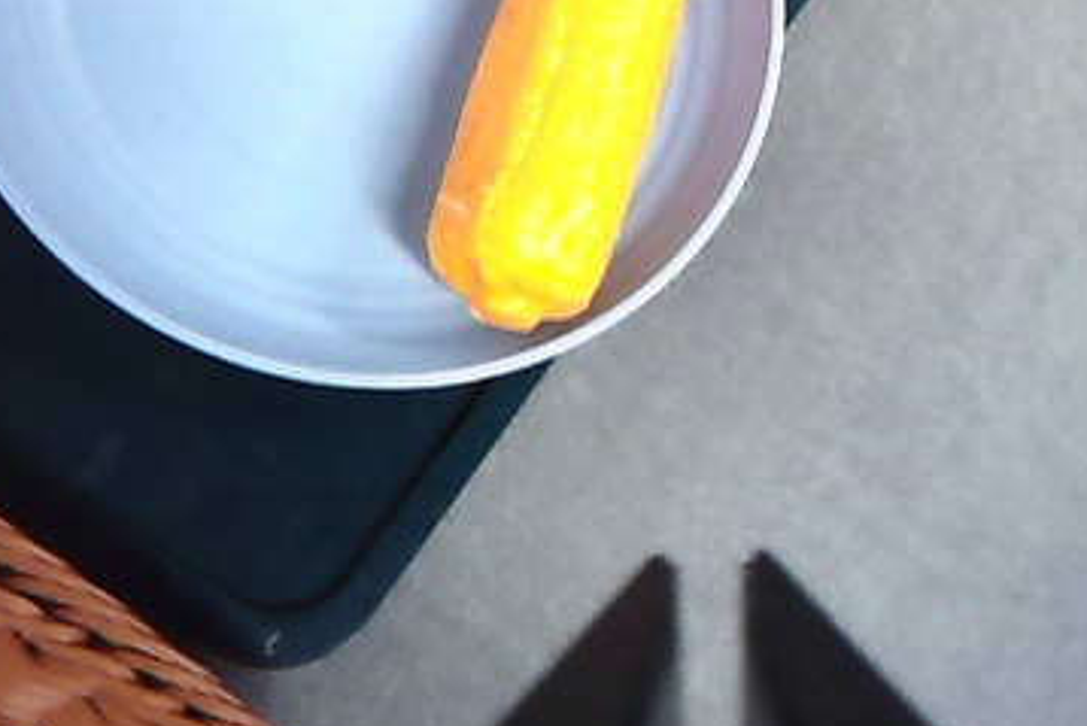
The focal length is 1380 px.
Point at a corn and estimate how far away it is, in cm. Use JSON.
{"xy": [566, 62], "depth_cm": 32.7}
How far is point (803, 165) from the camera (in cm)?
39.2
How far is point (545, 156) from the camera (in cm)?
31.8
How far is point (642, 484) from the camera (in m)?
0.366
